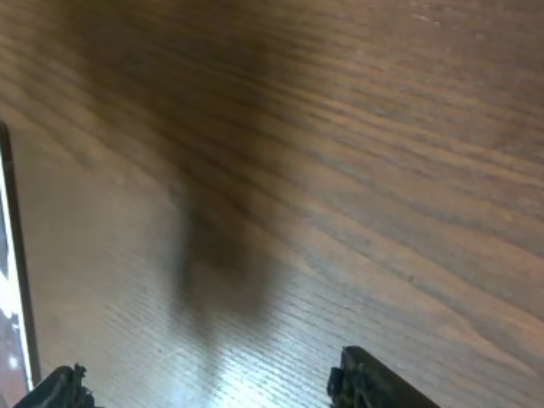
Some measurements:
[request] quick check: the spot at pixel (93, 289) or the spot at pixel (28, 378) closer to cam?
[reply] the spot at pixel (28, 378)
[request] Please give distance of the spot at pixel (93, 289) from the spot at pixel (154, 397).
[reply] 8.1 cm
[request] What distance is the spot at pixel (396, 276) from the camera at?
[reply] 24.8 cm
